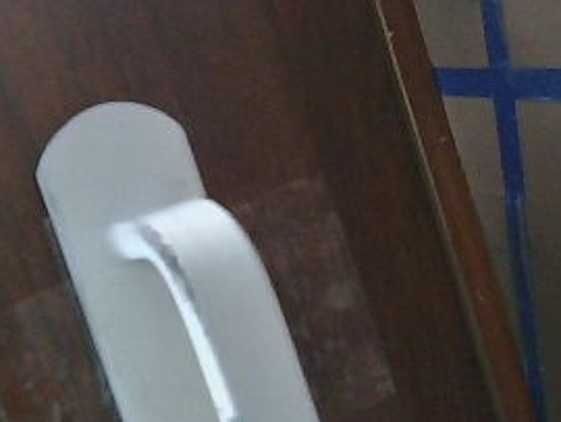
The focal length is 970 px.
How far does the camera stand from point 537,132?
305mm

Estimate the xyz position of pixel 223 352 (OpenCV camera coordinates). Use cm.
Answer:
(-0.9, 2.1, 14.7)

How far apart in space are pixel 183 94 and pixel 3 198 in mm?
41

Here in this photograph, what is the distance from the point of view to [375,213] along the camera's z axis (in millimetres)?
328

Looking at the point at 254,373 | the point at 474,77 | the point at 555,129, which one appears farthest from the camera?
the point at 474,77

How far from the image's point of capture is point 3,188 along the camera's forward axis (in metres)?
0.17

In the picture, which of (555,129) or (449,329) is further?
(449,329)

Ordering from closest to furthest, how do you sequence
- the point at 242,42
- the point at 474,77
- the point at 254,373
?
the point at 254,373
the point at 242,42
the point at 474,77

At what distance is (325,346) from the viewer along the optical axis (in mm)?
198

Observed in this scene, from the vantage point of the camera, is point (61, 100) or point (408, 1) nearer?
point (61, 100)

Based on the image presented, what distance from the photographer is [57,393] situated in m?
0.17

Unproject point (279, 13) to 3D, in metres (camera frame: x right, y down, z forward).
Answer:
(-0.001, -0.064, 0.319)

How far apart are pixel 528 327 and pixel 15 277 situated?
21.3cm

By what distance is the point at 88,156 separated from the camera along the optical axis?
0.17 m

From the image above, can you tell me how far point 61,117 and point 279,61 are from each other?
0.157 feet

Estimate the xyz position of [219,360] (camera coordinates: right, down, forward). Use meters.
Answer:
(-0.009, 0.023, 0.147)

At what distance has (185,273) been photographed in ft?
0.48

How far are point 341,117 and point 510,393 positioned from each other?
0.363 feet

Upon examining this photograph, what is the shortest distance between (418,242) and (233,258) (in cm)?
18.9

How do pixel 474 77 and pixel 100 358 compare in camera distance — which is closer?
pixel 100 358

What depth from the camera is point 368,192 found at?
32.7 cm

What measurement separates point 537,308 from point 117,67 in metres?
0.20

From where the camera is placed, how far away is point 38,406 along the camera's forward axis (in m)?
0.17
